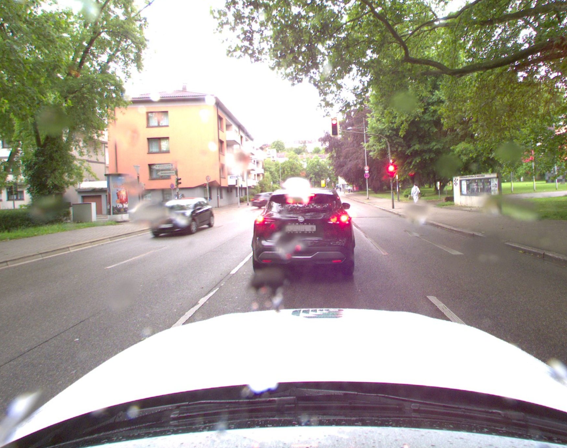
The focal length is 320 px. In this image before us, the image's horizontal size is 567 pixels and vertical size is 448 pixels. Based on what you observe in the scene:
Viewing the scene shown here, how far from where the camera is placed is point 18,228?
55.5 feet

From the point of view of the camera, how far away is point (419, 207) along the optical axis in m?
21.0

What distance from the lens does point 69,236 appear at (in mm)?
13716

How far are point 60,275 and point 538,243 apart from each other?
10.9 meters

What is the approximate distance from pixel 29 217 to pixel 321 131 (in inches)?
2168

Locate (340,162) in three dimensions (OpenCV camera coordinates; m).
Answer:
(10.55, -11.18, 56.47)

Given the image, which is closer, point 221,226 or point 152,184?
point 221,226

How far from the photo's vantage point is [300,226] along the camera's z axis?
17.3 feet

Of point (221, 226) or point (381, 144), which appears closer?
point (221, 226)

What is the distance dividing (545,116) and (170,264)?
22787mm

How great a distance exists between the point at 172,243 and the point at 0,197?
15765 millimetres

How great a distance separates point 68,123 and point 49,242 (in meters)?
9.84

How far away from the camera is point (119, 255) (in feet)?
31.2

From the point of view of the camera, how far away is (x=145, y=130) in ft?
113

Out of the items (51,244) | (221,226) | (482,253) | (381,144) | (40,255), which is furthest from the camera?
(381,144)

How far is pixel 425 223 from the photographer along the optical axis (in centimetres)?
1392

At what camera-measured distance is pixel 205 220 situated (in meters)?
14.7

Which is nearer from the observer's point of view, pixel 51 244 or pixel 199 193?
pixel 51 244

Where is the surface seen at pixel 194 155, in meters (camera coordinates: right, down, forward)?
(-9.33, -7.26, 34.31)

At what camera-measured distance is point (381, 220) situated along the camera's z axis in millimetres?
15156

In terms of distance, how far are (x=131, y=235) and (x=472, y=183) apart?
17.9 m

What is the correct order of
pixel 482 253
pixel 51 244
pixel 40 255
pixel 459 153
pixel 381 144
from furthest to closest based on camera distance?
pixel 381 144 → pixel 459 153 → pixel 51 244 → pixel 40 255 → pixel 482 253

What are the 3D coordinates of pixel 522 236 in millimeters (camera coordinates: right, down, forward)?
(6469, 345, 8087)
